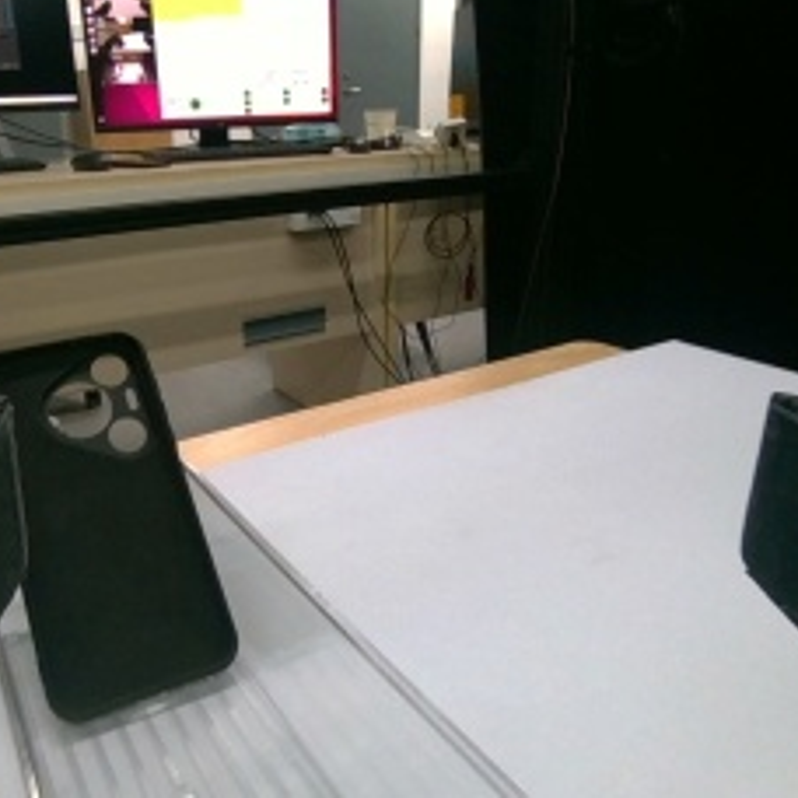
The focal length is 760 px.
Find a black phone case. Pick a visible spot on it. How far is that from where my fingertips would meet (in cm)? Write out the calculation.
Where the fingertips would meet: pixel (364, 427), depth ≈ 11.4 cm
Black phone case: pixel (124, 596), depth ≈ 31.8 cm
Forward = object depth - fingertip depth = 31.8 - 11.4 = 20.4 cm
Right of the fingertips ≈ -8.3 cm
Down from the fingertips ≈ 8.5 cm
Straight-line distance = √(forward² + right² + down²) = √(20.4² + (-8.3)² + 8.5²) = 23.6 cm
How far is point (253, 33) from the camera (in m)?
1.841
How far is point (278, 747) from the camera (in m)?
0.284
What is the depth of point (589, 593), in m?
0.367
